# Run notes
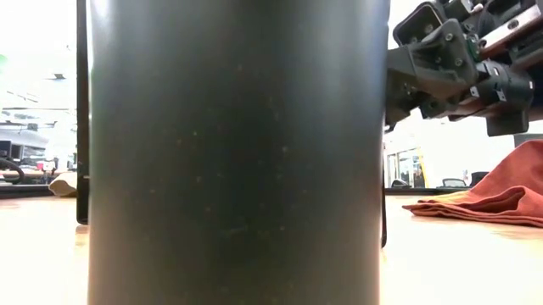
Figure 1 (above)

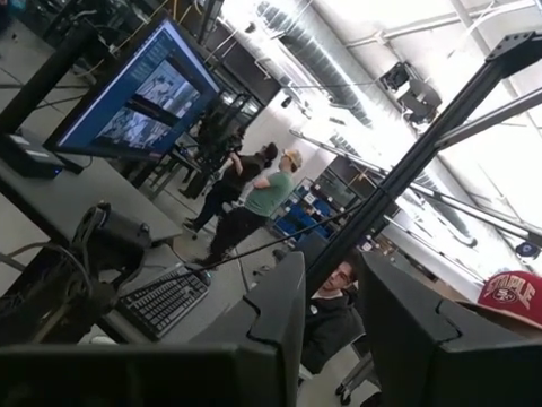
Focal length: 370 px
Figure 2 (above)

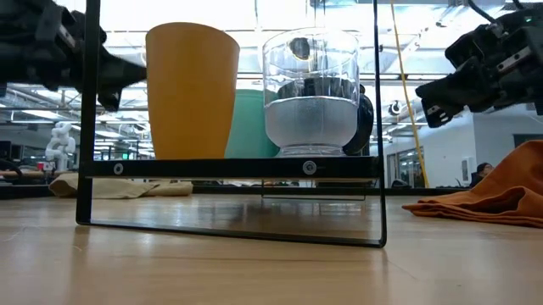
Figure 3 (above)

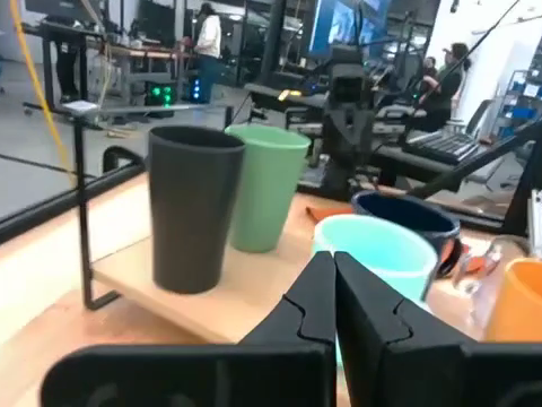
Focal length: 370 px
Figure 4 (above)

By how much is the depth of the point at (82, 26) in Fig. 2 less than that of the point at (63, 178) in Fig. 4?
74.3in
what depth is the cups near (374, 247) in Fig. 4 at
11.4in
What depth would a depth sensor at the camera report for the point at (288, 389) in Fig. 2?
2.8in
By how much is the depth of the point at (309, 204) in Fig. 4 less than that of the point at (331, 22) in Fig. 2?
140.6in
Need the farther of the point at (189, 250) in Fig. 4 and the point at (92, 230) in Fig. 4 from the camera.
the point at (92, 230) in Fig. 4
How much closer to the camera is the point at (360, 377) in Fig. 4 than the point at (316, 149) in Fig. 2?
205.5in
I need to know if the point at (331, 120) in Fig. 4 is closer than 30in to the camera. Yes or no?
yes
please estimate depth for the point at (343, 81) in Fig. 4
20.3in
